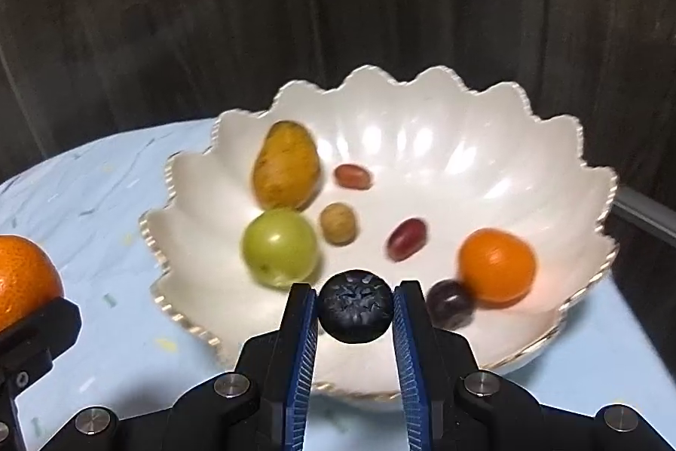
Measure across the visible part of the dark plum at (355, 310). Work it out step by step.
Actual span ≈ 2.0 cm
Edges: (355, 269), (355, 343)
Apparent span = 343 - 269 = 74 px
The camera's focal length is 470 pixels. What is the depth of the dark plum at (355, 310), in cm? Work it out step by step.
Depth = focal length × actual span / apparent span = 470 × 2.0 / 74 = 12.7 cm
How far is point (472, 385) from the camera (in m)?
0.075
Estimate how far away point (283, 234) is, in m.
0.267
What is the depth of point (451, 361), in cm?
8.6
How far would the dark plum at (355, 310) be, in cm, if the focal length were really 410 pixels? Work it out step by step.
Depth = focal length × actual span / apparent span = 410 × 2.0 / 74 = 11.1 cm
